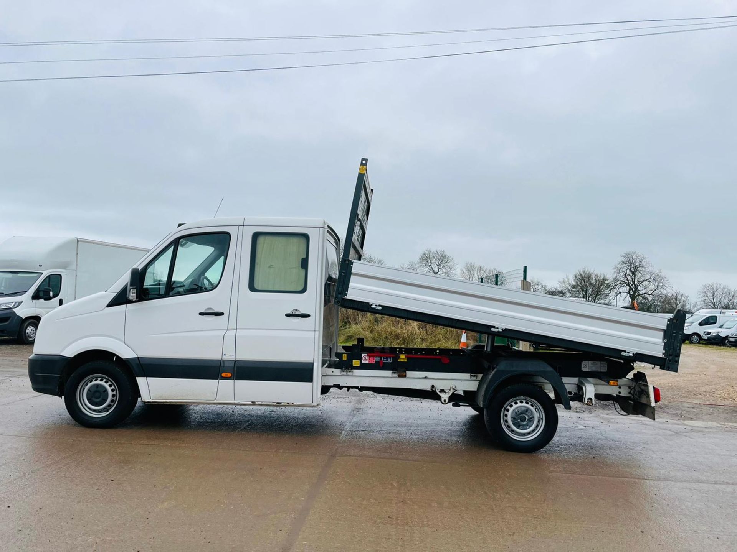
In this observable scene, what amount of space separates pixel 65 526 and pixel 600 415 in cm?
763

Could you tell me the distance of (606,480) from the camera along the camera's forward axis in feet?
17.9

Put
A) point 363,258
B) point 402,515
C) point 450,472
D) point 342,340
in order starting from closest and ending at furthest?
point 402,515, point 450,472, point 363,258, point 342,340

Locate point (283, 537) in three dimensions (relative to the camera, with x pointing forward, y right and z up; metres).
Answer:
(3.94, -0.61, -1.87)

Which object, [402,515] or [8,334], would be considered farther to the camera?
[8,334]

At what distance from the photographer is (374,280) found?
6020 mm

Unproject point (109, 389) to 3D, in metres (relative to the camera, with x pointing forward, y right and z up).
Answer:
(6.55, -3.07, -1.35)

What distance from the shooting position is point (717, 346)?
29.2 metres

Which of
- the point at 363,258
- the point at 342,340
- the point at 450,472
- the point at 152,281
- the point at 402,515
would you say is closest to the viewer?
the point at 402,515

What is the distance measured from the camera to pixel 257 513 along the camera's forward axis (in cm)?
434

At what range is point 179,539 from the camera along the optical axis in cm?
387

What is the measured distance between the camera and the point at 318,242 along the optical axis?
250 inches

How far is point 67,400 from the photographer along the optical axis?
653 cm

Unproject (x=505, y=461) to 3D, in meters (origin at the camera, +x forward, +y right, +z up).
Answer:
(5.98, 1.49, -2.01)

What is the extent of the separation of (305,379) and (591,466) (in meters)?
3.23

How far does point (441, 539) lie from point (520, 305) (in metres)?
2.82

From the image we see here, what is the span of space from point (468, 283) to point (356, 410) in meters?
3.34

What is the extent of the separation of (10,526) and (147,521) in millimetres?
937

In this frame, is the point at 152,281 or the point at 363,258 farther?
the point at 363,258

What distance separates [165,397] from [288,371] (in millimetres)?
1513

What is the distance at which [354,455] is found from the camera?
5.92 m

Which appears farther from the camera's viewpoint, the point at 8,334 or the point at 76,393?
the point at 8,334

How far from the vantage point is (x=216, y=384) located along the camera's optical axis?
6.31 m
